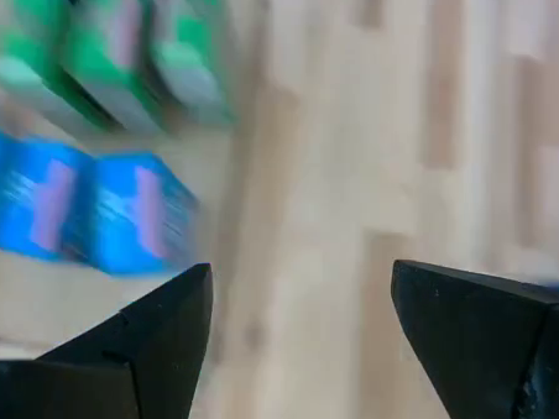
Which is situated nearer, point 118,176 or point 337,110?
point 118,176

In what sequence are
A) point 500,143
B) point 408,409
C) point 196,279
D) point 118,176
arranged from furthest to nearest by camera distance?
point 500,143 > point 408,409 > point 118,176 > point 196,279

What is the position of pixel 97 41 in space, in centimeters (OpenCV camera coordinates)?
(-12.5, -11.5, 26.9)

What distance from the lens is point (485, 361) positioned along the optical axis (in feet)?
0.229

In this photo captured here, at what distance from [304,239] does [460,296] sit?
335 millimetres

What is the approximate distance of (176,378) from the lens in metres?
0.076

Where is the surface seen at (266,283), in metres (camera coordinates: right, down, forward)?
(-0.013, 0.075, 0.402)

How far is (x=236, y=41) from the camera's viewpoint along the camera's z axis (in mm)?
409

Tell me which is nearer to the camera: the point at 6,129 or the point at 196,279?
the point at 196,279

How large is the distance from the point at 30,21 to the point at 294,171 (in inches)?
10.31

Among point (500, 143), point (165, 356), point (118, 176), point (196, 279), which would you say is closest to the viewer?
point (165, 356)

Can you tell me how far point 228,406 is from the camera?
1.241 feet

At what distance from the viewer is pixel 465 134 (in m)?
0.436

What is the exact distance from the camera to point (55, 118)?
1.015 feet

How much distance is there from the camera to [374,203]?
1.378 ft

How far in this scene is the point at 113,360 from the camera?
0.056 m

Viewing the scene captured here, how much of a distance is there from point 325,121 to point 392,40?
4.98 inches

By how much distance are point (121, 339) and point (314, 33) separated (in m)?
0.462

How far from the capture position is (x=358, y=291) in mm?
402

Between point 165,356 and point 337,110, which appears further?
point 337,110

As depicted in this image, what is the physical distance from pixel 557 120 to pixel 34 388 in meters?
0.527

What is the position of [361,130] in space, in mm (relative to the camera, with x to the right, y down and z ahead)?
(88, -85, 437)

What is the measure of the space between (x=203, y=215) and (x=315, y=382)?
0.631 feet
